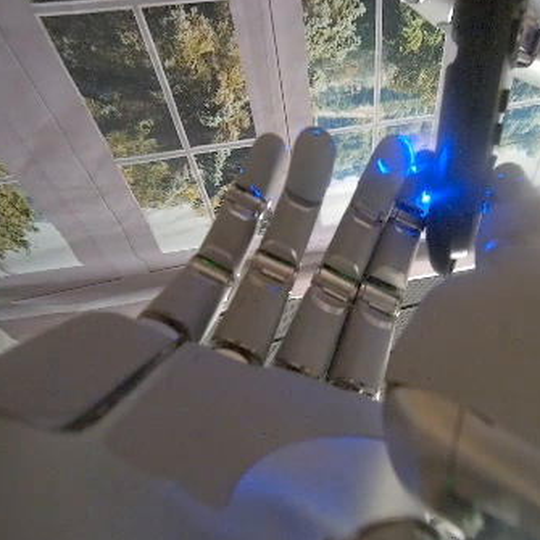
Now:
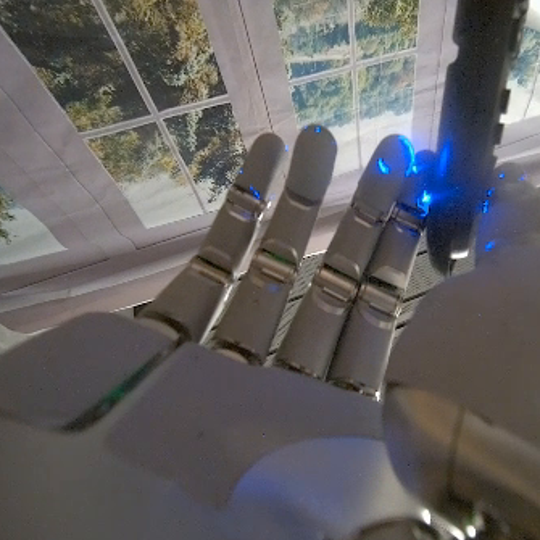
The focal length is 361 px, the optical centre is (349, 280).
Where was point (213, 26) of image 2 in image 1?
[252, 78]
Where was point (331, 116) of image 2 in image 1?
[349, 167]
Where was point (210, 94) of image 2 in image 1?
[240, 136]
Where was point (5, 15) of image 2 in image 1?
[67, 52]
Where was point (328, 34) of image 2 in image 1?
[354, 95]
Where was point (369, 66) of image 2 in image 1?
[390, 126]
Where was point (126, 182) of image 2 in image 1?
[150, 208]
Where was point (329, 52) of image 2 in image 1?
[354, 110]
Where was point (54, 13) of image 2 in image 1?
[111, 54]
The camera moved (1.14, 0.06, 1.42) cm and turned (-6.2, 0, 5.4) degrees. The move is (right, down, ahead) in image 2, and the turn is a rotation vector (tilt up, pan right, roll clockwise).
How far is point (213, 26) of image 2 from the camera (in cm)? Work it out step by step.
Same point in image 1: (252, 78)
Lens distortion: small, but non-square pixels can throw off triangulation
Depth: about 50.7 cm
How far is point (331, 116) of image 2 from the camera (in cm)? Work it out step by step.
Same point in image 1: (349, 167)
Lens distortion: small, but non-square pixels can throw off triangulation
Depth: about 66.3 cm
